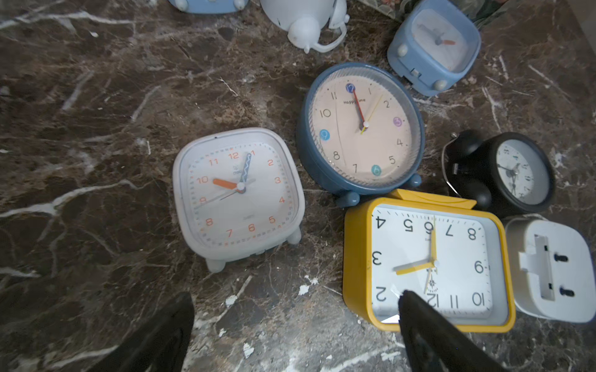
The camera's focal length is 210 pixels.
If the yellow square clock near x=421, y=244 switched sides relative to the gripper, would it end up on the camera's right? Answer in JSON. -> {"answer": "no"}
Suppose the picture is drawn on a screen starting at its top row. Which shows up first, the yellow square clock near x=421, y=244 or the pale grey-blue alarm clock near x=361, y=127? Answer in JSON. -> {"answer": "the pale grey-blue alarm clock"}
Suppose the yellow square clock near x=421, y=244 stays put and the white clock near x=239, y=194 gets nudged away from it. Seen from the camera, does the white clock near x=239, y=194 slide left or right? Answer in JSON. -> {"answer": "left"}
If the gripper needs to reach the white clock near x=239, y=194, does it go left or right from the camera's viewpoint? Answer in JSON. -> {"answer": "left"}
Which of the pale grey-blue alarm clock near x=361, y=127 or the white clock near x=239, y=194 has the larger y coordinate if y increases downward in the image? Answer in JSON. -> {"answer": "the white clock"}
